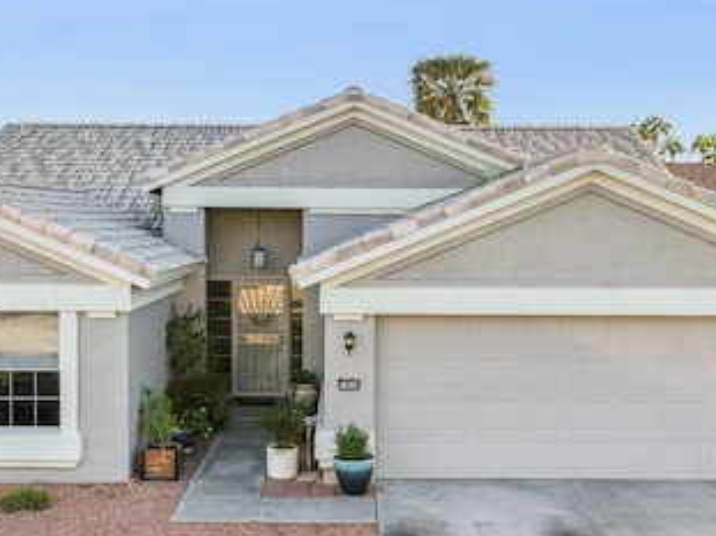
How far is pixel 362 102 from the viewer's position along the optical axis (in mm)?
16160

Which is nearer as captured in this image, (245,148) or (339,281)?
(339,281)

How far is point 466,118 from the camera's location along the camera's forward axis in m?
33.7

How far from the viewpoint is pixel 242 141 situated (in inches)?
643

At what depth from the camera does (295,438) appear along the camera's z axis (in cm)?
1232

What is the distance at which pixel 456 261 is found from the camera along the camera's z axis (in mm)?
12080

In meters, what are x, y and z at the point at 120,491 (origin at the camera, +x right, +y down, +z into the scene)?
(-3.07, 2.89, 11.64)

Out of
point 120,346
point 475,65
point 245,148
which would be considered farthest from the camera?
point 475,65

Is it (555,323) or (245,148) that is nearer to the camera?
(555,323)

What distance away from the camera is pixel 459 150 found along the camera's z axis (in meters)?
16.4

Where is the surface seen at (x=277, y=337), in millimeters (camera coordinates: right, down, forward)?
(-1577, 1350, 17726)

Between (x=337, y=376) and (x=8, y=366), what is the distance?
170 inches

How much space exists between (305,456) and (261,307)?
5365mm

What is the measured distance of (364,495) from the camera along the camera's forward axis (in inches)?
454

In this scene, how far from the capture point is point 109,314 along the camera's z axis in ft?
38.7

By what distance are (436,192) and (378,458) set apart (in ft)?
19.3

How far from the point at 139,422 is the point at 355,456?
3.24m

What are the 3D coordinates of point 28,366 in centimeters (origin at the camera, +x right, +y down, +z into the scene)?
(-433, 130, 1187)

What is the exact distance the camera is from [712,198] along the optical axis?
12.0 meters

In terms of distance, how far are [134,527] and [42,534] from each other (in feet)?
3.28

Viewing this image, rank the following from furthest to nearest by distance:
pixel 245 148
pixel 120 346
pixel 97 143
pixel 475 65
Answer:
pixel 475 65, pixel 97 143, pixel 245 148, pixel 120 346

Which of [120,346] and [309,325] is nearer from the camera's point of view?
[120,346]

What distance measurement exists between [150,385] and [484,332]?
500 cm
